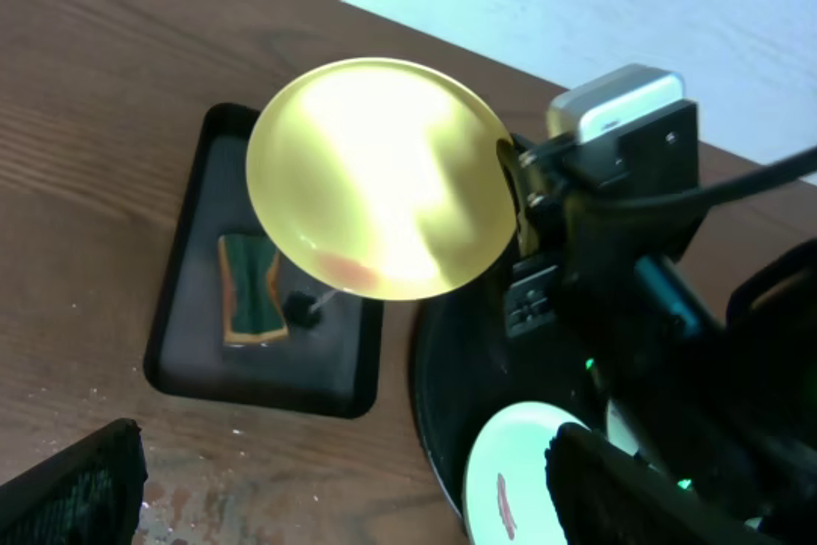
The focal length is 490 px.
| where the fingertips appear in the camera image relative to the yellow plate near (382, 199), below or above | Below. |
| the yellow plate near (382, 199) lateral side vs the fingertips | Right. |
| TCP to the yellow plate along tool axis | 25 centimetres. |
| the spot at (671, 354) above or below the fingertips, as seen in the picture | Above. |
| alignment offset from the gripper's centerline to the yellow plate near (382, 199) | 2 centimetres to the right, 3 centimetres down. |
